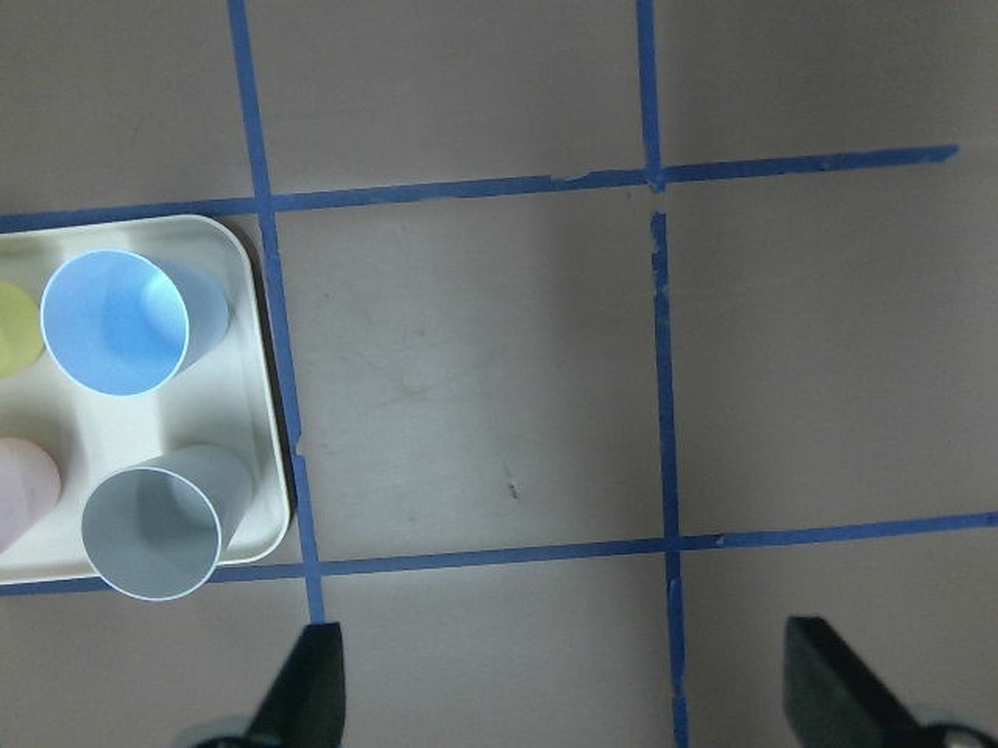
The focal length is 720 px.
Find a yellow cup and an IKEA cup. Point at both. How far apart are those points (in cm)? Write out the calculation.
Yellow cup: at (22, 343), depth: about 42.0 cm
IKEA cup: at (28, 474), depth: about 42.6 cm
Offset across the image: about 7.7 cm
Depth offset = 42.6 - 42.0 = 0.6 cm
Distance = sqrt(offset across the image^2 + depth offset^2) = sqrt(7.7^2 + 0.6^2) = 7.7 cm
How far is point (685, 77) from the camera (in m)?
0.42
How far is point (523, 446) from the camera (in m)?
0.46
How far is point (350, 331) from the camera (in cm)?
44.9
